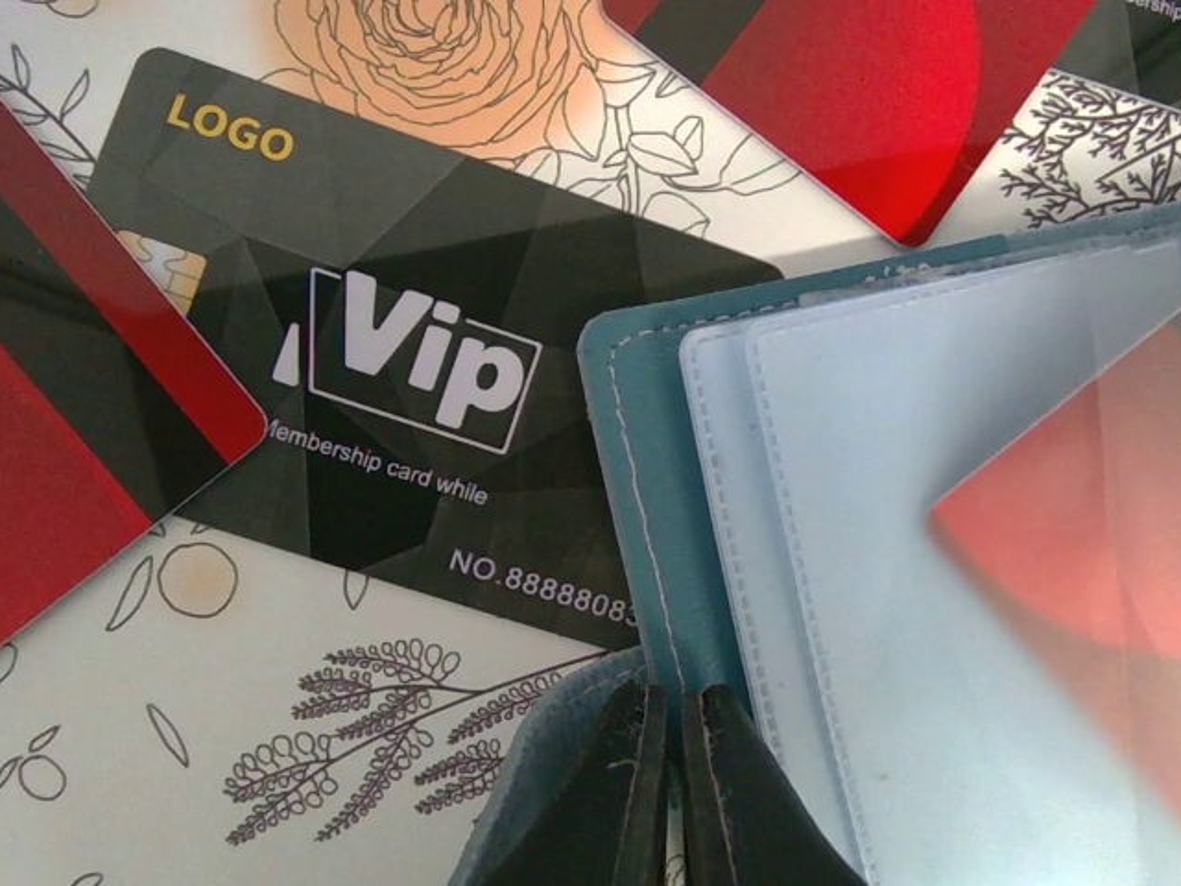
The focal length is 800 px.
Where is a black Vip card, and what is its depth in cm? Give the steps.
Location: (390, 277)
Opposite edges: (317, 560), (461, 155)
Size in the image = √((461 − 317)² + (560 − 155)²) = 430 px
Real size ≈ 5.4 cm
Depth = focal length × real size / size in the image = 800 × 5.4 / 430 = 10.0 cm
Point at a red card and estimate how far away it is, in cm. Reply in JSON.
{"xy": [102, 414], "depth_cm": 9.4}
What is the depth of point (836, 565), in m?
0.10
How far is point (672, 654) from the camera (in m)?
0.10
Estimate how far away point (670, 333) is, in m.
0.10
